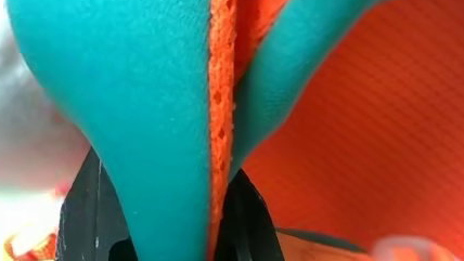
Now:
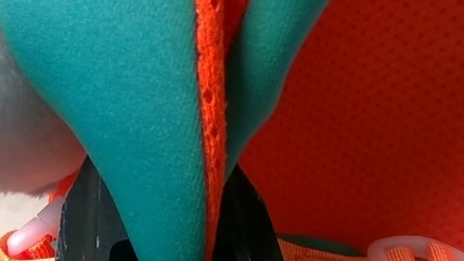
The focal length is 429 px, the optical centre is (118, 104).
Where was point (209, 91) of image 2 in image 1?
moved
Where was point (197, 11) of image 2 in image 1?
moved
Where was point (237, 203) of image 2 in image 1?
on the gripper
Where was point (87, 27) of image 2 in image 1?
moved
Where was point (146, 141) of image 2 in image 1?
moved
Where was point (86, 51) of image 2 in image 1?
moved
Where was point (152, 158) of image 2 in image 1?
moved
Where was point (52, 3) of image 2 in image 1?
moved
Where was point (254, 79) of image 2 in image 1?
moved
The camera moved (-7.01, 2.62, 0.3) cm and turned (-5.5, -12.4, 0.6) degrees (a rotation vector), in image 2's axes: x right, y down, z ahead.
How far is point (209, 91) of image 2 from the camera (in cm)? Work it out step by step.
In image 1: it moved, so can't triangulate
Depth ~ 6.7 cm
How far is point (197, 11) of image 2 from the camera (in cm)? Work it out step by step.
In image 1: it moved, so can't triangulate
Depth ~ 6.5 cm
